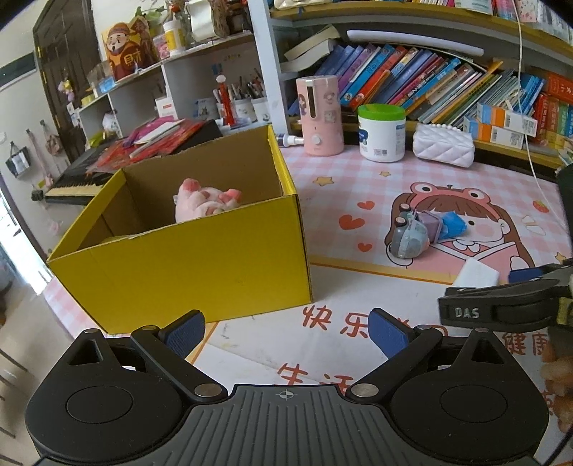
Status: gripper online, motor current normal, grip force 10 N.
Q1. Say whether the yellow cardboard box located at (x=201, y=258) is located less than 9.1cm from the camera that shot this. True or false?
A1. False.

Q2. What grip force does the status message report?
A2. 10 N

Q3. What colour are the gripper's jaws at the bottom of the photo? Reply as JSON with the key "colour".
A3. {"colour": "black"}

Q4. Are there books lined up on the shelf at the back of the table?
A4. Yes, there are.

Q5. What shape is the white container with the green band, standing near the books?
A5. It is a cylinder.

